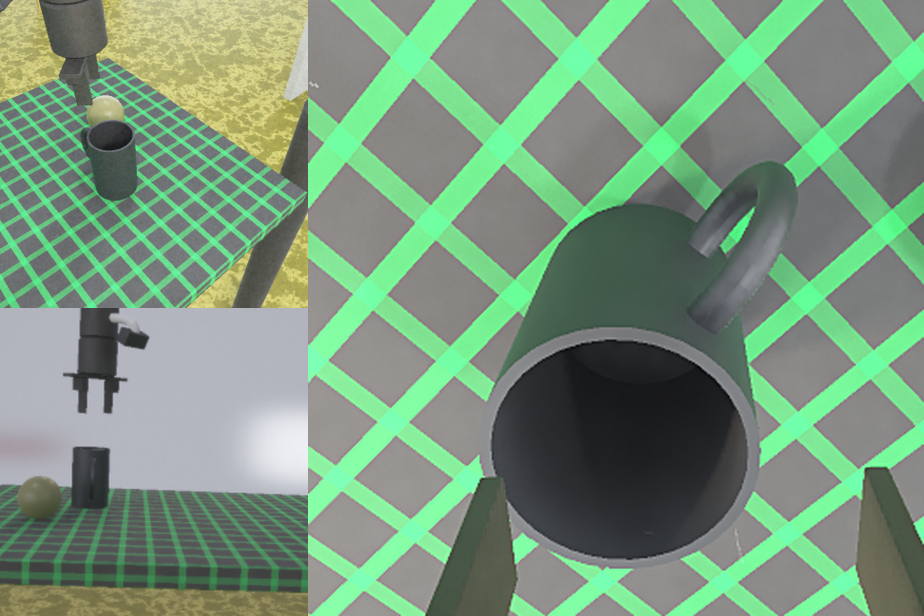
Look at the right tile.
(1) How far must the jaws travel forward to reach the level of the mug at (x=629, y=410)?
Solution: The approach-axis offset between the TCP and the mug at (x=629, y=410) is 144 mm.
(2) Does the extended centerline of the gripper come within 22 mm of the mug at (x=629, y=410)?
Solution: no
